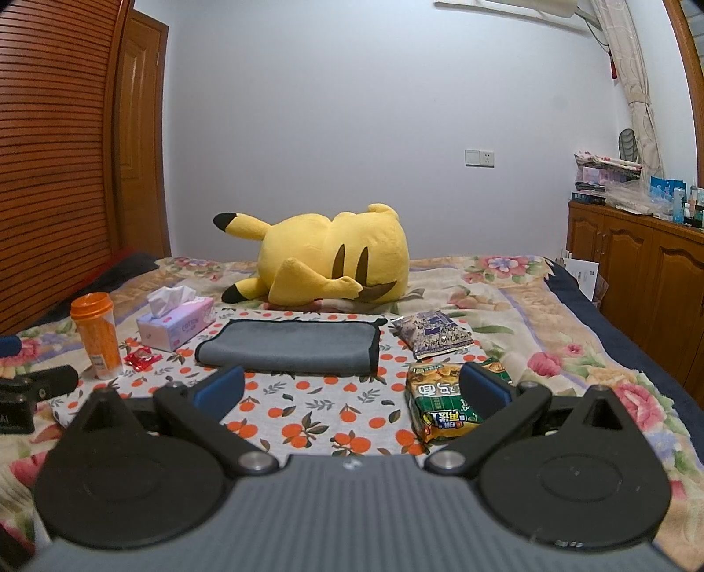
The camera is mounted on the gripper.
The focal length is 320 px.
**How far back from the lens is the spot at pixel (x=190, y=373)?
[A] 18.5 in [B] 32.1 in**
[A] 18.5 in

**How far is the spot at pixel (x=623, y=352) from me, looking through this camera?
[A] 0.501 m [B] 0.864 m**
[A] 0.501 m

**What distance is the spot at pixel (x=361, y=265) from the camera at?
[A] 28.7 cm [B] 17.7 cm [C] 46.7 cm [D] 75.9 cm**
[D] 75.9 cm

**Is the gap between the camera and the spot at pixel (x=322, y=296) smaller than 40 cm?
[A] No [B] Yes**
[A] No

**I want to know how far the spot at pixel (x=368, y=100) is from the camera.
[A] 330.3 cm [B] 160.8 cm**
[B] 160.8 cm

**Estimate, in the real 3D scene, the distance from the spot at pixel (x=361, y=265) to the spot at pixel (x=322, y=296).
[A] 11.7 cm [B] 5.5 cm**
[A] 11.7 cm

